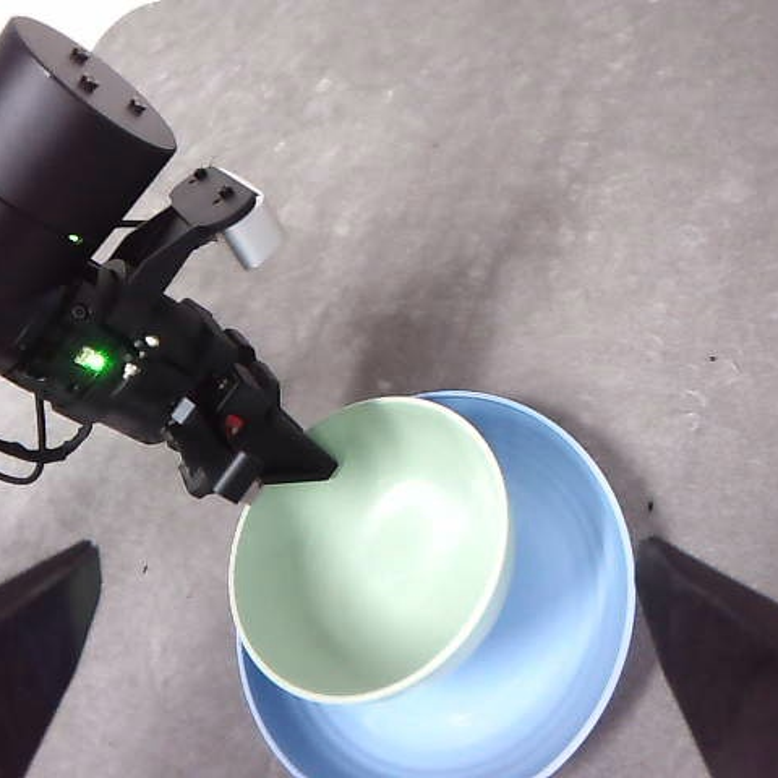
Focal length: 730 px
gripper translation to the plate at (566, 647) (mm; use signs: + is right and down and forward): 85, 147, 150
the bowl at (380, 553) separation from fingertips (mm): 239
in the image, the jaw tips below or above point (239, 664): above
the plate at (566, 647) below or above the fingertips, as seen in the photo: below
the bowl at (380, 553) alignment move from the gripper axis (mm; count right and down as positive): 5, 133
